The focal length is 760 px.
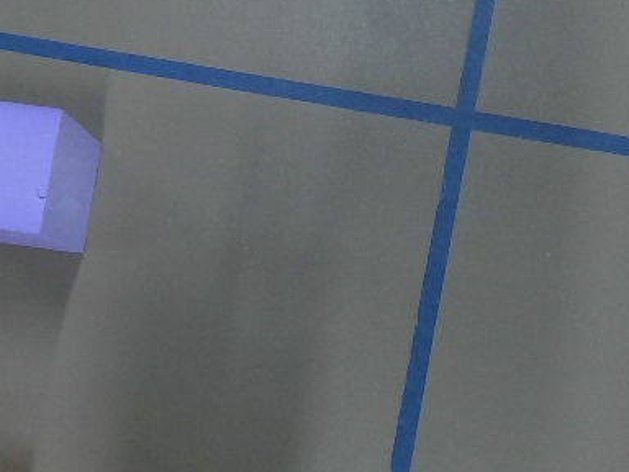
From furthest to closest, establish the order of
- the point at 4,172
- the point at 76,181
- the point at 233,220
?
the point at 233,220
the point at 76,181
the point at 4,172

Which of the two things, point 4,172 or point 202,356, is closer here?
point 4,172

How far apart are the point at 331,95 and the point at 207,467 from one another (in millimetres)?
203

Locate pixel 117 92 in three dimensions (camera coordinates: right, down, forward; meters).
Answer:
(-0.108, -0.078, 0.408)

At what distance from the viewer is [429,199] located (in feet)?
1.295

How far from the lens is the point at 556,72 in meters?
0.403

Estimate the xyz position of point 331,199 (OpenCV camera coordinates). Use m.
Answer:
(0.009, -0.019, 0.396)

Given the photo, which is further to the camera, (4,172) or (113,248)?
(113,248)

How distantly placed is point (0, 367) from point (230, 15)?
22.5cm

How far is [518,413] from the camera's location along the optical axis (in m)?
0.377

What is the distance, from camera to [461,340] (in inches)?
15.08

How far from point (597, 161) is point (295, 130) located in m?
0.156

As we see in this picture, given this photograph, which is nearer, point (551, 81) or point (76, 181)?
point (76, 181)

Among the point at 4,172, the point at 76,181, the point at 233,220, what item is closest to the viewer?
the point at 4,172

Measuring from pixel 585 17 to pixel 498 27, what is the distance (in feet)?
0.149

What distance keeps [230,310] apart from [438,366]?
109 millimetres

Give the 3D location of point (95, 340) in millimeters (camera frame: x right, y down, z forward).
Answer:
(-114, 54, 387)

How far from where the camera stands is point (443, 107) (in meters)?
0.402

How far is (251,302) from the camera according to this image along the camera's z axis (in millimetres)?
389

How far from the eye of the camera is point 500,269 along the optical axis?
38.8 cm

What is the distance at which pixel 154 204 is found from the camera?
398mm

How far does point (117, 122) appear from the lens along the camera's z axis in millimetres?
406

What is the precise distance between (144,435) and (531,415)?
19.3cm
